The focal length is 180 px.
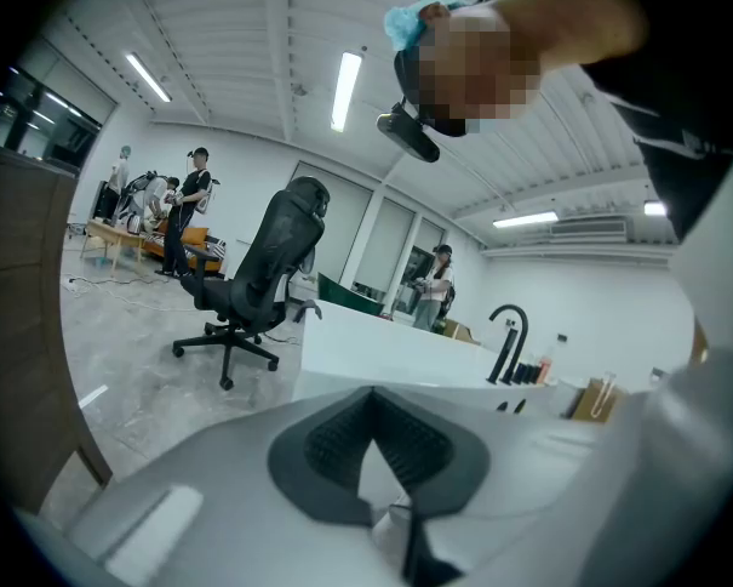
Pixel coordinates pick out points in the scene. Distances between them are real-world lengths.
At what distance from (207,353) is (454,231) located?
4.565 m

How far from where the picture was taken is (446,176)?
2585 mm

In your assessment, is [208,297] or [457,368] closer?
[457,368]

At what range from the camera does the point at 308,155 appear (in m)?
2.870

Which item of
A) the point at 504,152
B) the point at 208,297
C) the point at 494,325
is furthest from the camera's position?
the point at 494,325

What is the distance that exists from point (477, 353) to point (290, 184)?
1380 millimetres

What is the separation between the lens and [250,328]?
0.804 metres

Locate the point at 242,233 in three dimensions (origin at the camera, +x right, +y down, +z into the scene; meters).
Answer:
(-2.166, -1.060, 2.760)

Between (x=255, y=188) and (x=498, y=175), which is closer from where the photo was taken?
(x=498, y=175)

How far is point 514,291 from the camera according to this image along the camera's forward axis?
129.86 inches

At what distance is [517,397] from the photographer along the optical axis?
51.7 cm

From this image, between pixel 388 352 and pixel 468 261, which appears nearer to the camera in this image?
pixel 388 352

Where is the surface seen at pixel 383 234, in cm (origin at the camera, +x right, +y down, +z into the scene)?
(33.9, -117.7, 353.2)

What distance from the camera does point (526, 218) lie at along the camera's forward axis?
2143 mm

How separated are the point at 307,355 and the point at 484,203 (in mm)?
3776

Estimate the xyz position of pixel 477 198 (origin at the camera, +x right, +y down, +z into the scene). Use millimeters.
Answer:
(2003, -1721, 2771)

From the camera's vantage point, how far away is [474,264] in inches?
160.36

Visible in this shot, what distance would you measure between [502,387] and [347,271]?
10.077 ft

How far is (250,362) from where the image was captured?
104.0 centimetres

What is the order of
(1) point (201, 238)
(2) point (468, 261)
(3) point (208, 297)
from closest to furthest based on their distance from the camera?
(3) point (208, 297) → (1) point (201, 238) → (2) point (468, 261)

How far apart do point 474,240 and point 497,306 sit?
165.9 centimetres

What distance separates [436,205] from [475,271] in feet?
6.212

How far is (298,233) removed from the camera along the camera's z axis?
885mm
